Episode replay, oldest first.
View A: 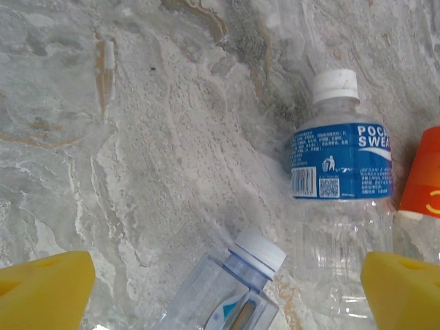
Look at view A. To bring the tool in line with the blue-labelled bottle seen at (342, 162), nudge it right.
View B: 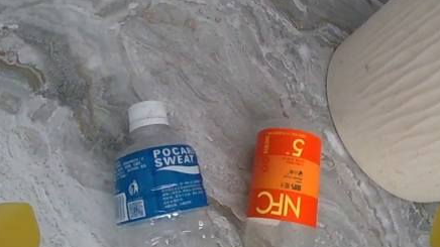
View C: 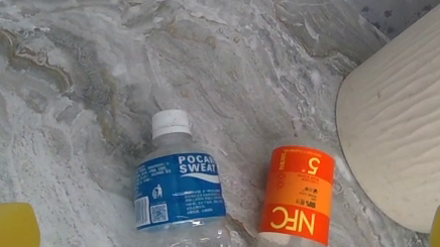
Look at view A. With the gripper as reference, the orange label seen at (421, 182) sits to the right.
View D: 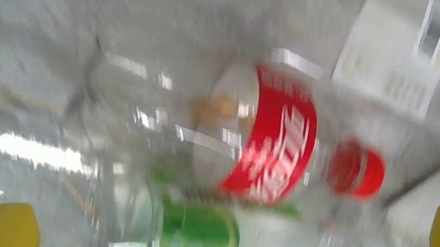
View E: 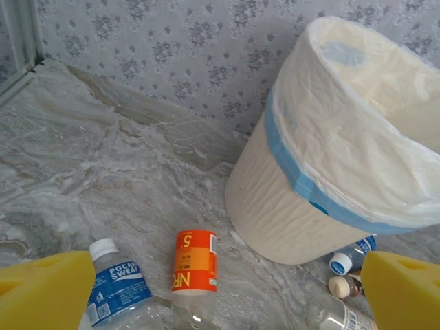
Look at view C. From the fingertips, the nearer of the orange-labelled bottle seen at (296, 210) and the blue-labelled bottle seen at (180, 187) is the blue-labelled bottle.
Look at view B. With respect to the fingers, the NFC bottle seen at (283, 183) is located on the right.
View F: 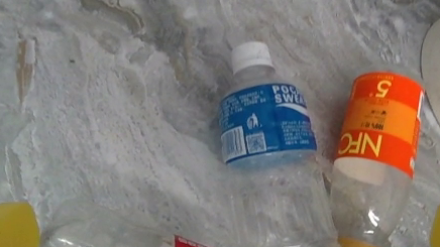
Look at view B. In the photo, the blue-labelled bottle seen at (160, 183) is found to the left of the gripper.
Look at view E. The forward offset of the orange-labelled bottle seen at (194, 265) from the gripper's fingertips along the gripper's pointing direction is 0.18 meters.
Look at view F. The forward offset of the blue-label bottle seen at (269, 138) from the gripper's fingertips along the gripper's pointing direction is 0.15 meters.
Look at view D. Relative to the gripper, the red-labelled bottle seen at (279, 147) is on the right.
